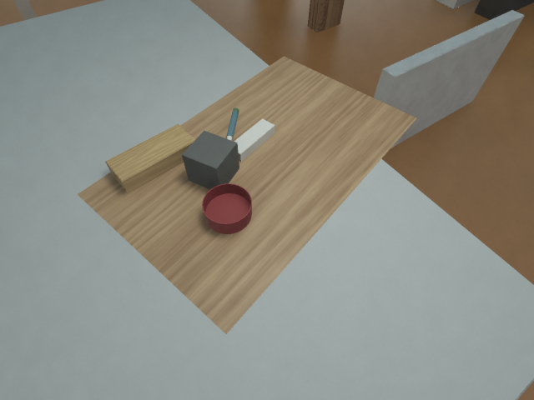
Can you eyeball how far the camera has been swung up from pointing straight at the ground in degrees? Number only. 36
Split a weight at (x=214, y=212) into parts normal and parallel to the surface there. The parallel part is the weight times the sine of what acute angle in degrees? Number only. 0
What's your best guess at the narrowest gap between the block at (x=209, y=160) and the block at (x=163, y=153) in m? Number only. 0.017
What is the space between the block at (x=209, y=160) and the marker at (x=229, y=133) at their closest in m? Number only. 0.022
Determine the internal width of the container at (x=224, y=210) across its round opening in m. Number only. 0.063
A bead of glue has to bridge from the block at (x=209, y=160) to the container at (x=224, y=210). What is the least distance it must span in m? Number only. 0.005
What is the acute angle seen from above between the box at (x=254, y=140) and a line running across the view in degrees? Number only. 51
